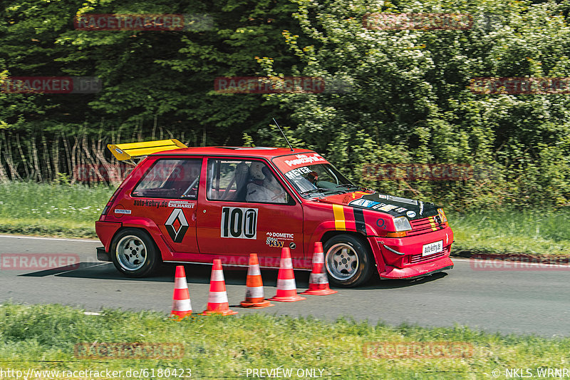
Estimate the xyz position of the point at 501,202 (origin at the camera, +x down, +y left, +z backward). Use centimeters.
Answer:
(26, -443, -2803)

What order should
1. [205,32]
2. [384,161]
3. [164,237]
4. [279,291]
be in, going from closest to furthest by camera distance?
[279,291] < [164,237] < [384,161] < [205,32]

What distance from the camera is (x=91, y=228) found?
2669 cm

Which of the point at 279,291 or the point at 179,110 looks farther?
the point at 179,110

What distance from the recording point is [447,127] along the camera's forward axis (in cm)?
2917

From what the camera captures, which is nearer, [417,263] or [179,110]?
[417,263]

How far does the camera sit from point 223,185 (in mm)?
18547

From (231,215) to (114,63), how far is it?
2446 centimetres

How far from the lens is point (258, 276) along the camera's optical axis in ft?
50.5

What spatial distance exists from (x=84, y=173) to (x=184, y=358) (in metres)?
27.2

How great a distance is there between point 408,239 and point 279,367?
6.71 meters

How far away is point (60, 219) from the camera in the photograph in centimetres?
2841

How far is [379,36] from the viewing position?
30.9 metres

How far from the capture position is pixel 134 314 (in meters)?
14.1

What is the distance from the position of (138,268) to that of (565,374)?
33.3 ft

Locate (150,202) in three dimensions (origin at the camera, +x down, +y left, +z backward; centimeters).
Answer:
(18, 186, -1905)

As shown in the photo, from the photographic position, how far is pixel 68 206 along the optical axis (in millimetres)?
30484

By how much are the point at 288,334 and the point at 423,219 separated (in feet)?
18.8

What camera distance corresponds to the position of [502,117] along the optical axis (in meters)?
29.8

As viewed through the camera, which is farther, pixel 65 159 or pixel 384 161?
pixel 65 159

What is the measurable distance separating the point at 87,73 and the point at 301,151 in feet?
79.1

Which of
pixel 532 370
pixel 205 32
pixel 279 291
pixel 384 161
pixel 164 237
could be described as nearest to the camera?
pixel 532 370

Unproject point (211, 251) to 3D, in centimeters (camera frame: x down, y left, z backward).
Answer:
(82, 98, -1834)
